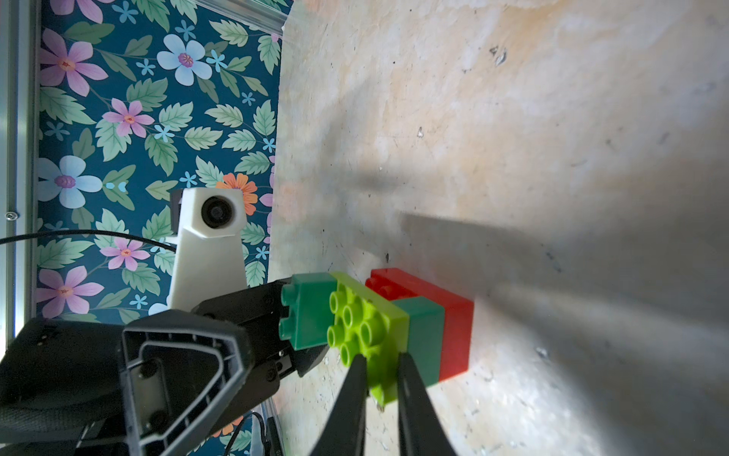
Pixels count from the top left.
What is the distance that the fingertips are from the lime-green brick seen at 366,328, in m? 0.021 m
